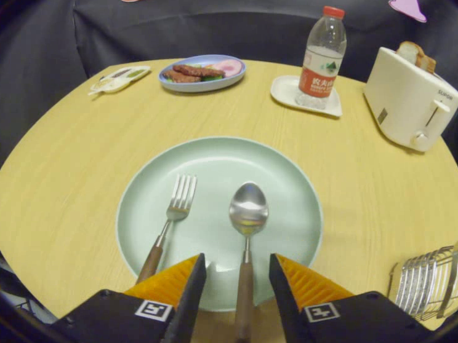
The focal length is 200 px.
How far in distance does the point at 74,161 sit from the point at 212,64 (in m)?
0.422

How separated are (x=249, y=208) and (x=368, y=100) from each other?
391mm

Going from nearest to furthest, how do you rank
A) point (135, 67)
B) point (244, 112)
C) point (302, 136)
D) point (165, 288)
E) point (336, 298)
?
1. point (336, 298)
2. point (165, 288)
3. point (302, 136)
4. point (244, 112)
5. point (135, 67)

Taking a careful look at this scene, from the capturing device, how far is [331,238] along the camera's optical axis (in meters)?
0.176

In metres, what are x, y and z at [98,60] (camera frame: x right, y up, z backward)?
(-0.644, 0.603, -0.631)

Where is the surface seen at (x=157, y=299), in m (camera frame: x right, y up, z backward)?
(-0.039, -0.075, -0.075)

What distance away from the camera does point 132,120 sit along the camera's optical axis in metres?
0.328

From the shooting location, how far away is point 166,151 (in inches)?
8.67

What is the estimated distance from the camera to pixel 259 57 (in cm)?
56.1

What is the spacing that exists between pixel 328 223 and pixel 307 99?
0.253 m

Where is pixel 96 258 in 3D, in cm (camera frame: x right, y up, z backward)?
(-15.3, -11.3, -16.3)

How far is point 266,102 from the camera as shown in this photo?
349mm

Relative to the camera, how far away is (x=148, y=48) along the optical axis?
0.582 meters

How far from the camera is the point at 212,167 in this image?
0.236m

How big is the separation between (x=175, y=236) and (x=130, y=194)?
70 mm

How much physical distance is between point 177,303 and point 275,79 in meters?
0.467

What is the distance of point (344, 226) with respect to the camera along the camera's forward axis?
0.601 feet

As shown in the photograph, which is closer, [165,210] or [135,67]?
[165,210]

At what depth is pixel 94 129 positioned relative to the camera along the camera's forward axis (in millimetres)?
319

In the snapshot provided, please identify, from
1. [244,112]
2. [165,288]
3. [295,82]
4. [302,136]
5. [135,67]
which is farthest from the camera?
[135,67]

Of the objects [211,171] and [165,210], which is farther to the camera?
[211,171]

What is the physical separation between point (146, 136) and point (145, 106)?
115 millimetres

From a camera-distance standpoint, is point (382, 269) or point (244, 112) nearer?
point (382, 269)
